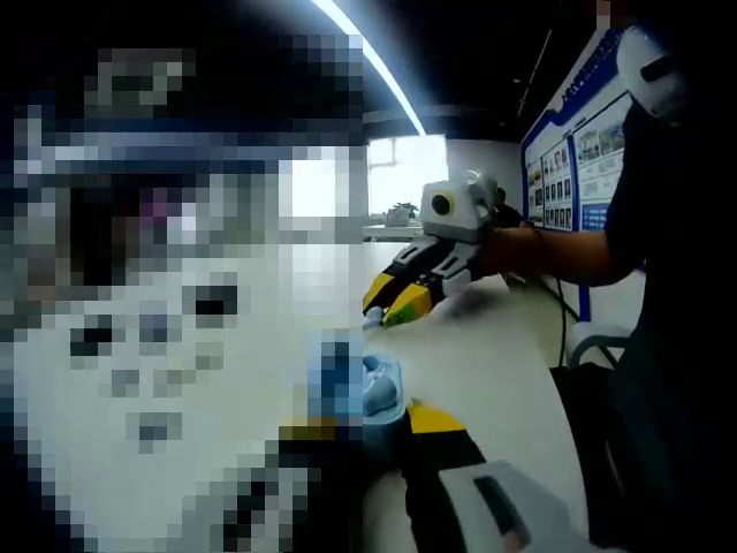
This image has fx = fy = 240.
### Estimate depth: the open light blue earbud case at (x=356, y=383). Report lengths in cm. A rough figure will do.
The depth is 10 cm.

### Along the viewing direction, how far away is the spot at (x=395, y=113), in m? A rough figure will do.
I'd estimate 3.34 m.

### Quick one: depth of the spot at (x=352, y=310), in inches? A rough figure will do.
Looks like 11 in.

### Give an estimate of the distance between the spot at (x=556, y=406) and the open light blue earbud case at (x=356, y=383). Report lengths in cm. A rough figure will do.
My estimate is 12 cm.

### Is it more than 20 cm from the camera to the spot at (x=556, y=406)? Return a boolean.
false

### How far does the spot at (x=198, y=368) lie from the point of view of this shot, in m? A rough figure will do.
Close to 0.15 m.

